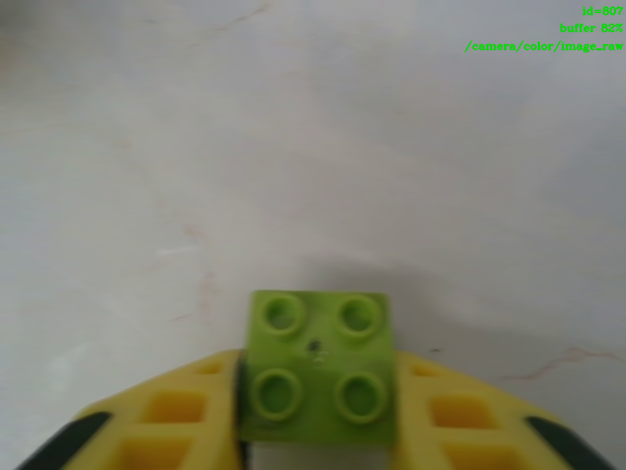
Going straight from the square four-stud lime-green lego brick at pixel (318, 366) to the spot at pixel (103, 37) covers 0.161 m.
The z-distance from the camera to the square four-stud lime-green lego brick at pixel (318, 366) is 0.078 m.
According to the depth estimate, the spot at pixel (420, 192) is 0.122 m from the camera.
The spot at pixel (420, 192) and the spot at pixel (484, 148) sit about 0.027 m from each other.
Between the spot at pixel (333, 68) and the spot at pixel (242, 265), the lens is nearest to the spot at pixel (242, 265).
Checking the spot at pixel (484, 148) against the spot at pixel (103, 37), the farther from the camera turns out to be the spot at pixel (103, 37).
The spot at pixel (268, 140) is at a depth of 0.134 m.
